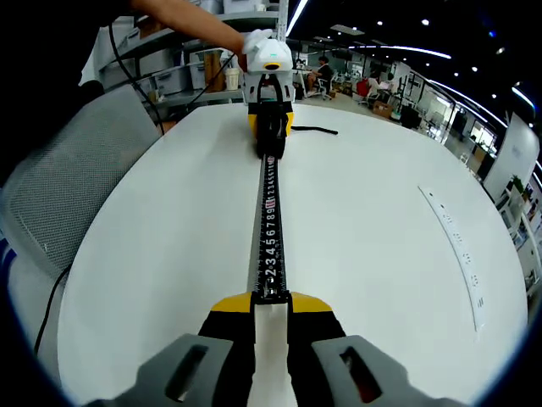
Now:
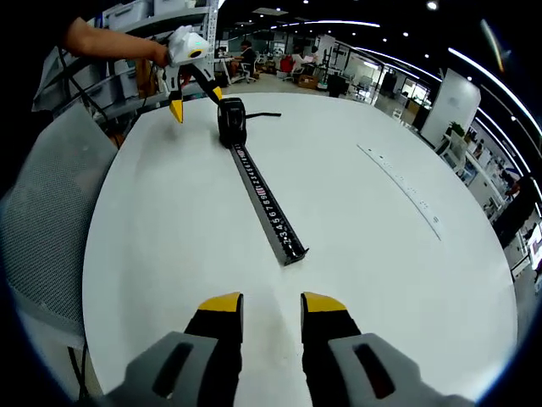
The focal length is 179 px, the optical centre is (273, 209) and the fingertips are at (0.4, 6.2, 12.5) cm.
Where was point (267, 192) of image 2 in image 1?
[276, 204]
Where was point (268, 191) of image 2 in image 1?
[277, 203]
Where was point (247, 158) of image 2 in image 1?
[274, 166]
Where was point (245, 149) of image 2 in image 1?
[277, 158]
